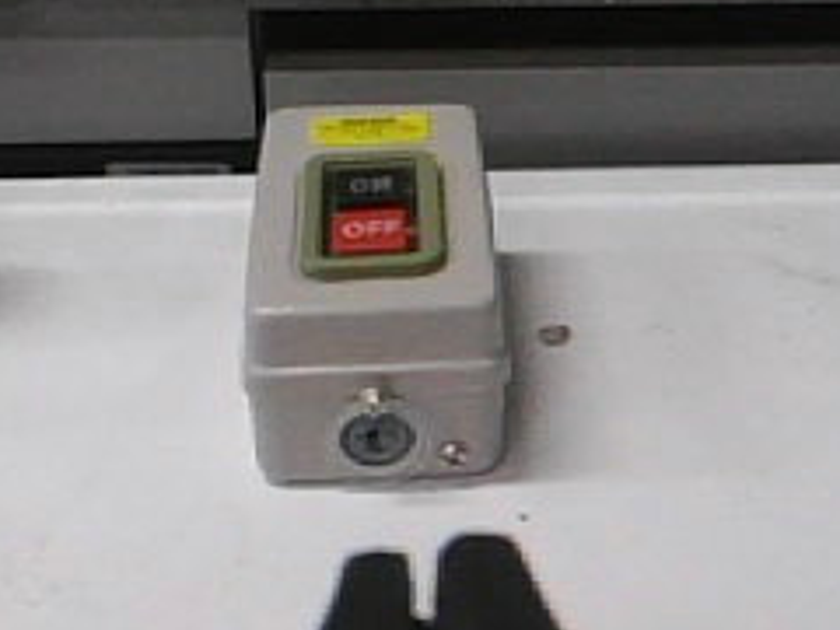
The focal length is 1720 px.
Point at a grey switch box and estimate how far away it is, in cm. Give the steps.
Position in the image: (372, 288)
Edge pixels: (246, 294), (498, 294)
Apparent size = 498 - 246 = 252 px
True size ~ 5.5 cm
Distance = focal length * true size / apparent size = 1720 * 5.5 / 252 = 37.5 cm
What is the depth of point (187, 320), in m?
0.457
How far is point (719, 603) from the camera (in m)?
0.360
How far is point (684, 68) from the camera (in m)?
0.518
